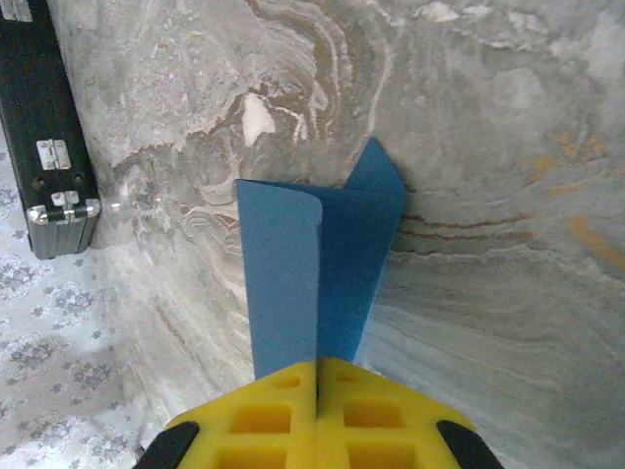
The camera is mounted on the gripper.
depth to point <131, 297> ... 383 millimeters
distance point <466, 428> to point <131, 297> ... 383 millimeters
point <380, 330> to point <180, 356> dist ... 216 millimeters
